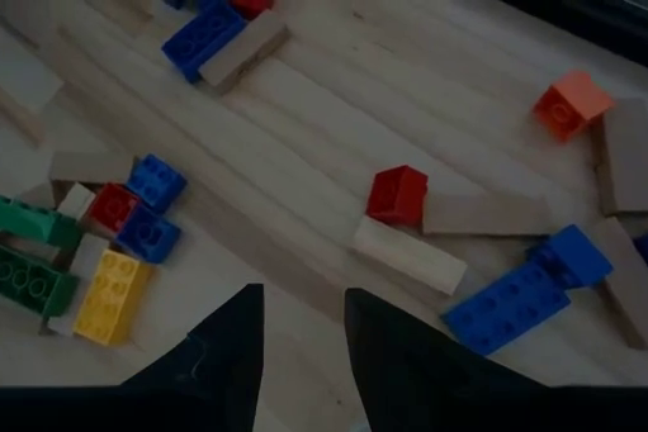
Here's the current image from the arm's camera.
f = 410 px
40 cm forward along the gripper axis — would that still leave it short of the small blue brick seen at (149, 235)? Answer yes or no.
No
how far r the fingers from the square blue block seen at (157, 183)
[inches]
9.0 in
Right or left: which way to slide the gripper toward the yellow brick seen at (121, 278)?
Left
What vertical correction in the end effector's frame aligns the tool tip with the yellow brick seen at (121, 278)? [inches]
3.2 in down
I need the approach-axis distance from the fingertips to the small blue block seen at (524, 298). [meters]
0.120 m
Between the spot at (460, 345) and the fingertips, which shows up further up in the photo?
The fingertips
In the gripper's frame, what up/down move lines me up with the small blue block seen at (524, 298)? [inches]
2.7 in down
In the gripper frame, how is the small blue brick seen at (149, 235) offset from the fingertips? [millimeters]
99 mm to the left, then 53 mm down, then 184 mm forward
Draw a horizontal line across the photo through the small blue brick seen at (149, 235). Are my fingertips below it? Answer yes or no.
Yes
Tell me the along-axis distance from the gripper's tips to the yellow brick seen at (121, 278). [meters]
0.170 m
